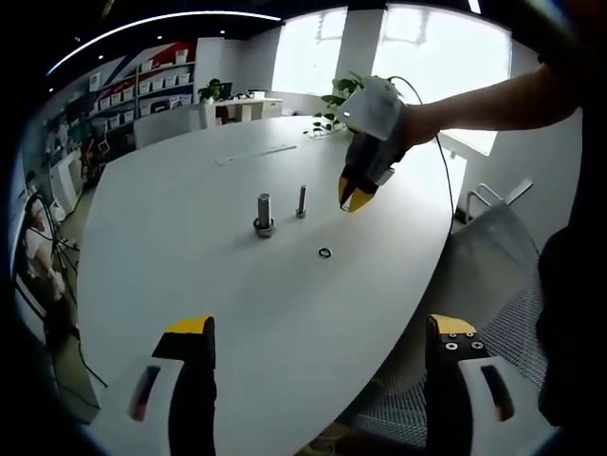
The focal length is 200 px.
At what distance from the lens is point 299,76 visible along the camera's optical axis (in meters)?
2.527

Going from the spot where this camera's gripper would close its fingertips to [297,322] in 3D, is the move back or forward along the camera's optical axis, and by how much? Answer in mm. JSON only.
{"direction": "forward", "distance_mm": 96}

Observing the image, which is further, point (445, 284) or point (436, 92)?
point (436, 92)

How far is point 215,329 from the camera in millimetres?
186

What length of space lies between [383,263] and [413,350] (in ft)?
0.472

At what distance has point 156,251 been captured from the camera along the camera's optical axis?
249 mm

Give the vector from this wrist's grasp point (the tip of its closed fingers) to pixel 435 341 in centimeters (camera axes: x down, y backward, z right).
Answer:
(-0.5, 4.1, 5.7)

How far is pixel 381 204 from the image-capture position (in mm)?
440

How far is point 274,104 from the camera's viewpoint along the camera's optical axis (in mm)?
2556

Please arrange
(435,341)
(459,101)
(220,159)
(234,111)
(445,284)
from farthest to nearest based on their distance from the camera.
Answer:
1. (234,111)
2. (220,159)
3. (445,284)
4. (459,101)
5. (435,341)

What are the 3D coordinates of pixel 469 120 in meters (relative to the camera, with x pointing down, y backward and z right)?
(-0.164, -0.191, 0.227)

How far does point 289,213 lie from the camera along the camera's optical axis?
0.368 m

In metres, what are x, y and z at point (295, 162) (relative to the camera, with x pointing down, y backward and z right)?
(-0.206, -0.567, -0.052)

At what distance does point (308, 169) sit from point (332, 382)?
49.9 cm

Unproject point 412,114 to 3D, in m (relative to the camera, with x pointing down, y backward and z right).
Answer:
(-0.161, -0.215, 0.135)

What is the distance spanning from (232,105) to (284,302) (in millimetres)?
3057

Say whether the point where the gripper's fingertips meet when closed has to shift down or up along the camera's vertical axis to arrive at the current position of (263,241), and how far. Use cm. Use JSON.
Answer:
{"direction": "up", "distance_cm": 4.5}

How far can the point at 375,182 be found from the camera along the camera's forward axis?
0.268 m

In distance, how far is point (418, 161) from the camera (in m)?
0.861

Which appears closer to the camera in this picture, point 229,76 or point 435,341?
point 435,341

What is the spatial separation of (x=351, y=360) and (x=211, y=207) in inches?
13.63

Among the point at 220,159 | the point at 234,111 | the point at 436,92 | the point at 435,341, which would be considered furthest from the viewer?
the point at 234,111

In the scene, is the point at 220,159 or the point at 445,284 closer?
the point at 445,284

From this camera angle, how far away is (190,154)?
0.569 meters

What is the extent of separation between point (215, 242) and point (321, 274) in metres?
0.168

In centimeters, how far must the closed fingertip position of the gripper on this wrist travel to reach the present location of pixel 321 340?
10.2

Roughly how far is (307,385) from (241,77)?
4643mm
